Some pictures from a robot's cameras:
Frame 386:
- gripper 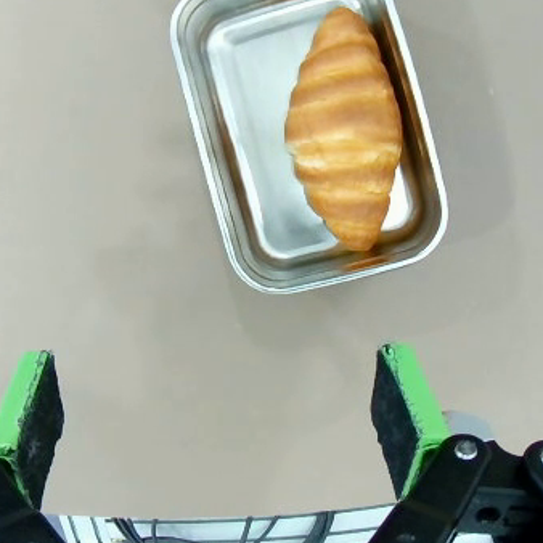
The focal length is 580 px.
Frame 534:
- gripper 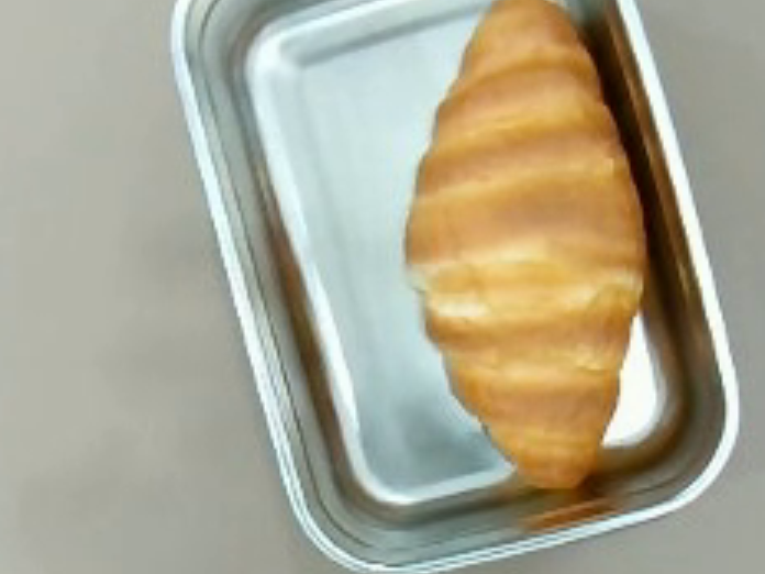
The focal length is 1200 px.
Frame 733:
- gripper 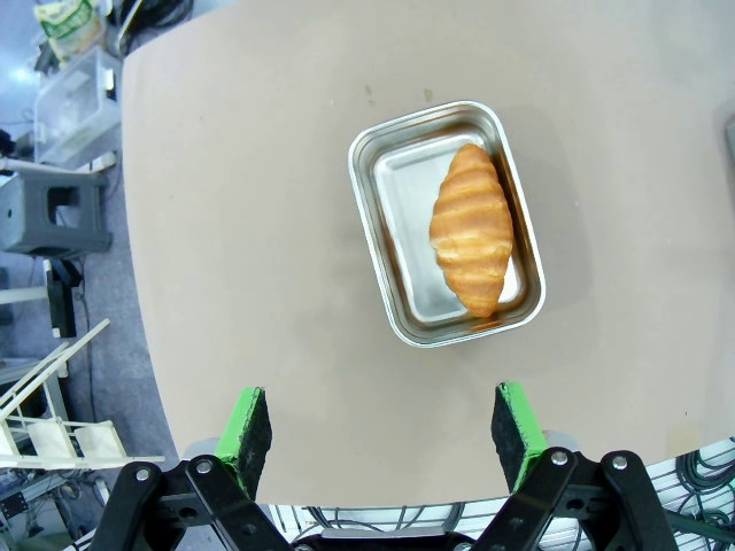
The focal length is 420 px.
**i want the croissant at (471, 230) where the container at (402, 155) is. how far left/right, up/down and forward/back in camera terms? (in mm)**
50 mm left, 75 mm up, 47 mm forward

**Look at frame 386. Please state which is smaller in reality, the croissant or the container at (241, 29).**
the croissant

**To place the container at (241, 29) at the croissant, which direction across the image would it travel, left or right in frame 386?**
right

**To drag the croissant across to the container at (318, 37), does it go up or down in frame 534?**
up

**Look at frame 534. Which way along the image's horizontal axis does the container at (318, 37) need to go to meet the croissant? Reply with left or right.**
right

